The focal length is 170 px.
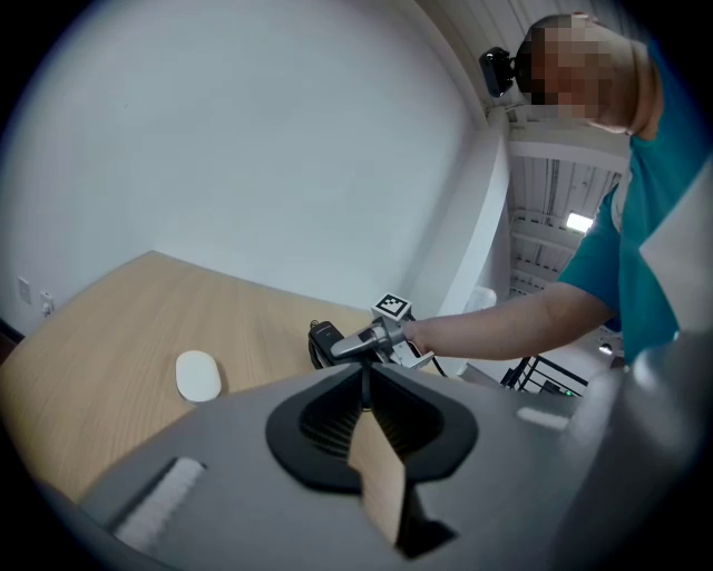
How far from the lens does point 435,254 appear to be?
0.972 meters

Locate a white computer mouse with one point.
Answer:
(198, 376)

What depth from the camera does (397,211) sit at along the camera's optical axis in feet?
2.514

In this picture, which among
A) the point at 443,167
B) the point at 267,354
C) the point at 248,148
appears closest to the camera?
the point at 267,354

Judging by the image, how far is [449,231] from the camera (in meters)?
0.930

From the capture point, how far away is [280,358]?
0.882ft

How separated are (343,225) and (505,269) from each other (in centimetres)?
336.2

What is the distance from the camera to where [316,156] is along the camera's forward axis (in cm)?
49.4

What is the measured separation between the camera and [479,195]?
0.817 meters

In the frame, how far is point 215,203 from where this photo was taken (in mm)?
389

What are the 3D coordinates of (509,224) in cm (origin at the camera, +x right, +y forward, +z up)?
(208.9, 178.7, 82.3)

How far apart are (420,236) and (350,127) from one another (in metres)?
0.658

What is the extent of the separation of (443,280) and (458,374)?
0.899m

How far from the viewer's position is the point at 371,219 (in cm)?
70.9

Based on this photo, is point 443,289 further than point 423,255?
No

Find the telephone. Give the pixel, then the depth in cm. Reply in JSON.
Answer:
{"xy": [325, 340], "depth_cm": 30.5}

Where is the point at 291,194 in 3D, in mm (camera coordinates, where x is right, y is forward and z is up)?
(-224, 504, 301)

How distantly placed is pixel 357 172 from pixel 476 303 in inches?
54.06

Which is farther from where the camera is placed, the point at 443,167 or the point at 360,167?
the point at 443,167
